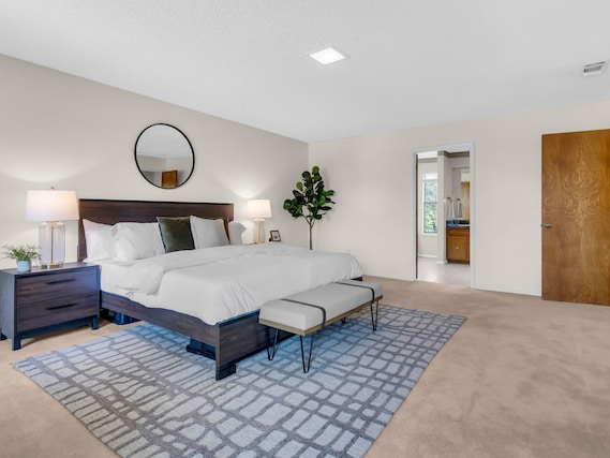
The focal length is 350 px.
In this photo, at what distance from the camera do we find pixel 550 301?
4347 millimetres

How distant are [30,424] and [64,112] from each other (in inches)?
115

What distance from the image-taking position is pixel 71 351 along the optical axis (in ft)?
9.26

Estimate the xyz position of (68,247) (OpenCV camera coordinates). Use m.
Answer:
(-2.42, 0.19, 3.57)

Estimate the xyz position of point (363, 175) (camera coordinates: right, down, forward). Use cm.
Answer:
(106, -96, 622)

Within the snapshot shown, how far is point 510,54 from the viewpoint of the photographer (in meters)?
3.03

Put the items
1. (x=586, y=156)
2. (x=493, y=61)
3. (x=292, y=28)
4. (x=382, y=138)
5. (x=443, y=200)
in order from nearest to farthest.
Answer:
(x=292, y=28) → (x=493, y=61) → (x=586, y=156) → (x=382, y=138) → (x=443, y=200)

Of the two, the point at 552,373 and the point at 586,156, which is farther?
the point at 586,156

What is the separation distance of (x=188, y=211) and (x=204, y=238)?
0.70 meters

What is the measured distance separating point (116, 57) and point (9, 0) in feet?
2.82

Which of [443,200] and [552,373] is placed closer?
[552,373]

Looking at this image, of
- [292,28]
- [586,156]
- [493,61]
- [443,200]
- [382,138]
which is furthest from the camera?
[443,200]

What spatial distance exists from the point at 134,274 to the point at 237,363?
3.93 feet

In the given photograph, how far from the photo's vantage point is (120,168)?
156 inches

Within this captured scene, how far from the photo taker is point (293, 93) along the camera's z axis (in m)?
4.06

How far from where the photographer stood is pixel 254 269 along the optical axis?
2.82 metres

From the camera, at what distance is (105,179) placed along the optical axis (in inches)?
151

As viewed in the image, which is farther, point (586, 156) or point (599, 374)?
point (586, 156)

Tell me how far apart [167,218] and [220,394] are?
2.45 m

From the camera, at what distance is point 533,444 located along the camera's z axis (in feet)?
5.45

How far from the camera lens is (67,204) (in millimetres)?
3156

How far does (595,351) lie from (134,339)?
12.7 feet

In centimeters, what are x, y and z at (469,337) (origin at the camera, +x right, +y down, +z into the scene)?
(148, 97, 311)
